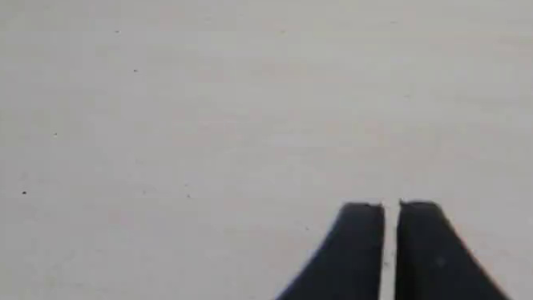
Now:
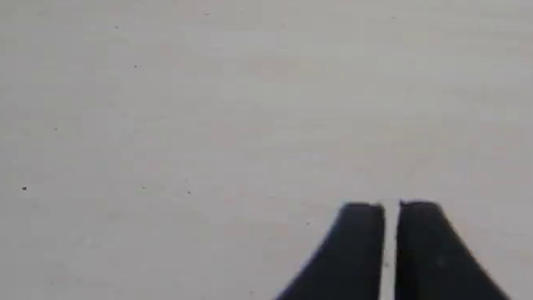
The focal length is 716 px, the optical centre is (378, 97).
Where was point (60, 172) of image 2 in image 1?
[57, 175]
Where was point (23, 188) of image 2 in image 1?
[19, 191]
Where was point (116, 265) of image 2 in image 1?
[112, 269]
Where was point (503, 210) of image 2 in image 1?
[502, 214]
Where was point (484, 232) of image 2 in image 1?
[483, 235]
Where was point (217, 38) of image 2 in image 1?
[216, 41]
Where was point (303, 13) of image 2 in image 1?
[302, 16]
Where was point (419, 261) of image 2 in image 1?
on the gripper
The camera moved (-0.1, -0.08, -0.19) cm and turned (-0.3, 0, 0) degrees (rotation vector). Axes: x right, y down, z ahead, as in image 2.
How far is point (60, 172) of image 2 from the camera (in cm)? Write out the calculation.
Match in image 1: (57, 175)
Lens distortion: small
With the camera's turn undone = (57, 175) rotated by (0.3, 0, 0) degrees = (57, 171)
Parallax in x = 57 − 60 = -3 px, too small to triangulate
Depth ≈ 38.1 cm
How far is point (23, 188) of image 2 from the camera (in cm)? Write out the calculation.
Match in image 1: (19, 191)
Lens distortion: small
With the camera's turn undone = (19, 191) rotated by (0.3, 0, 0) degrees = (19, 187)
Parallax in x = 19 − 23 = -4 px, too small to triangulate
Depth ≈ 36.9 cm
